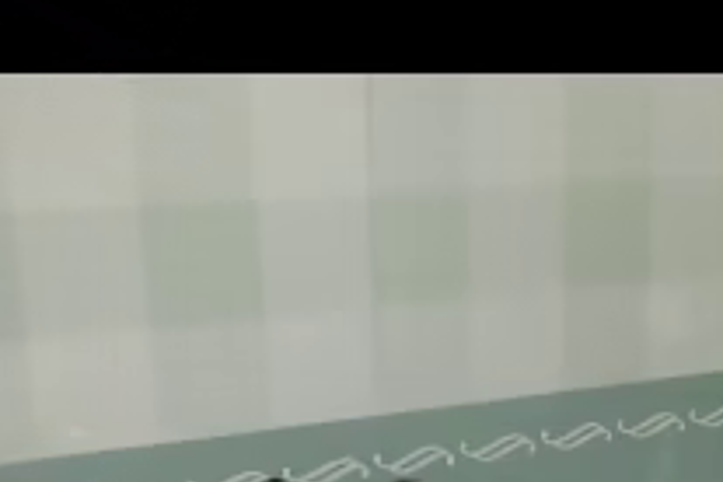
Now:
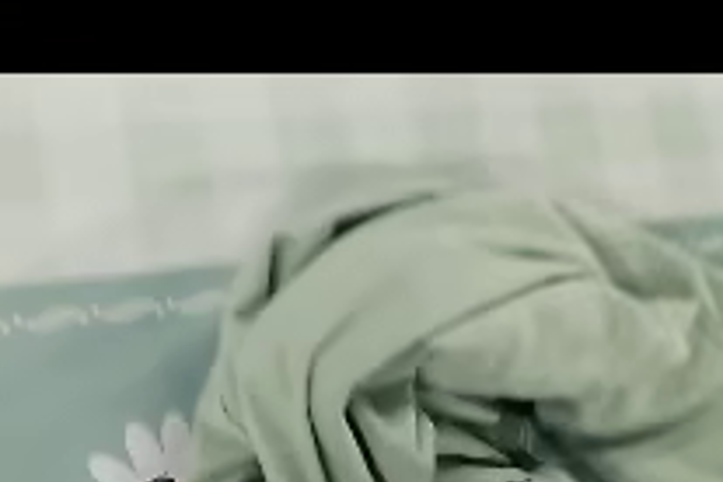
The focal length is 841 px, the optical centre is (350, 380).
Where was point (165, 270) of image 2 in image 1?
[190, 438]
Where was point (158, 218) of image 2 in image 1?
[186, 363]
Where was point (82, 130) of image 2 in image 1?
[82, 231]
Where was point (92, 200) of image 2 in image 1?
[93, 339]
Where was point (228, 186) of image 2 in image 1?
[288, 315]
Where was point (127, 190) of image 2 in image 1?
[144, 322]
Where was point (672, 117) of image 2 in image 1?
out of view
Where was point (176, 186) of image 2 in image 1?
[214, 316]
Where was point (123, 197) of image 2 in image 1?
[138, 333]
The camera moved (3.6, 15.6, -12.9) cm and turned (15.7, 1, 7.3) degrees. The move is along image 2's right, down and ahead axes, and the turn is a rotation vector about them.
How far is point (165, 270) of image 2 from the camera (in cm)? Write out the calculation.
Match in image 1: (190, 438)
Lens distortion: small
With the camera's turn undone = (190, 438) rotated by (-15.7, -1, -7.3) degrees = (189, 703)
Shift in y = 703 − 270 = 433 px
Pixels from centre = 703 − 380 = 323 px
Depth = (focal length × move down − pixels from centre × move ahead) ÷ shift = (841 × 15.6 − 323 × (-12.9)) ÷ 433 = (13119.6 − (-4166.7)) ÷ 433 = 17286.3 ÷ 433 = 39.9 cm
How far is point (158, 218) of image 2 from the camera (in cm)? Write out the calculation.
Match in image 1: (186, 363)
Lens distortion: small
With the camera's turn undone = (186, 363) rotated by (-15.7, -1, -7.3) degrees = (179, 621)
Shift in y = 621 − 218 = 403 px
Pixels from centre = 621 − 380 = 241 px
Depth = (focal length × move down − pixels from centre × move ahead) ÷ shift = (841 × 15.6 − 241 × (-12.9)) ÷ 403 = (13119.6 − (-3108.9)) ÷ 403 = 16228.5 ÷ 403 = 40.3 cm
